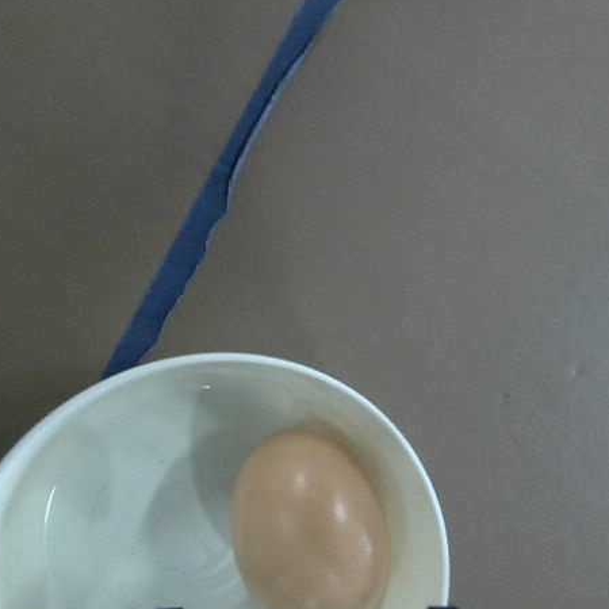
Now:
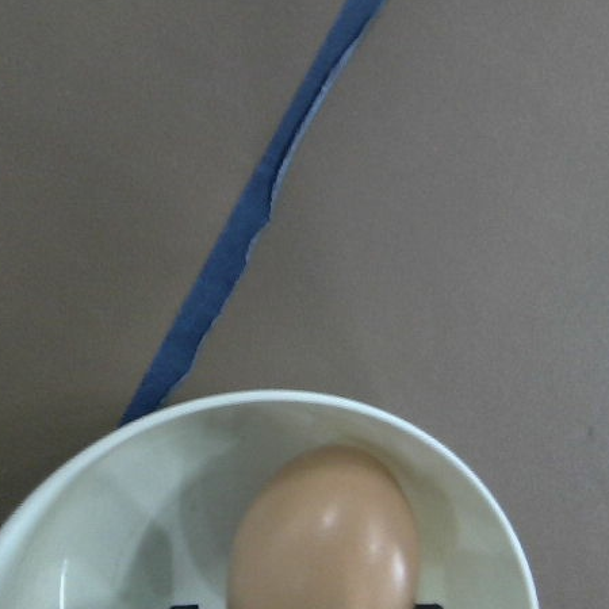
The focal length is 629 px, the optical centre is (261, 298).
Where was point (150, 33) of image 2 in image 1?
[121, 47]
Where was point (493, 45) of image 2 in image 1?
[421, 60]
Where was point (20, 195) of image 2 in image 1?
[7, 189]
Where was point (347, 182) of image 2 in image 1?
[293, 179]
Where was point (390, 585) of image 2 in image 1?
[325, 520]
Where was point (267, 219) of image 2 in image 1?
[224, 211]
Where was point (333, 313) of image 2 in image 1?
[282, 293]
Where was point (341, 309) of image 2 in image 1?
[289, 289]
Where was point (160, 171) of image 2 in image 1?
[130, 168]
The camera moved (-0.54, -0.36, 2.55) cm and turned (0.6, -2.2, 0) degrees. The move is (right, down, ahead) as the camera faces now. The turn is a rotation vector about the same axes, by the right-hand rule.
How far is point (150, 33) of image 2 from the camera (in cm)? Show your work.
Same point in image 1: (121, 47)
Lens distortion: small
With the camera's turn undone = (121, 47) rotated by (-0.6, 2.2, 0) degrees = (147, 57)
Shift in y = 57 - 33 = 24 px
Pixels from centre = 57 - 298 = -241 px
Depth = (focal length * move down - pixels from centre * move ahead) / shift = (629 * (-0.36) - (-241) * 2.55) / 24 = (-226.44 - (-614.55)) / 24 = 388.11 / 24 = 16.2 cm
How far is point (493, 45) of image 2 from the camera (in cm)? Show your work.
Same point in image 1: (421, 60)
Lens distortion: small
With the camera's turn undone = (421, 60) rotated by (-0.6, 2.2, 0) degrees = (446, 65)
Shift in x = 446 - 493 = -47 px
Pixels from centre = 446 - 261 = 185 px
Depth = (focal length * move right - pixels from centre * move ahead) / shift = (629 * (-0.54) - 185 * 2.55) / (-47) = (-339.66 - 471.75) / (-47) = -811.41 / (-47) = 17.3 cm
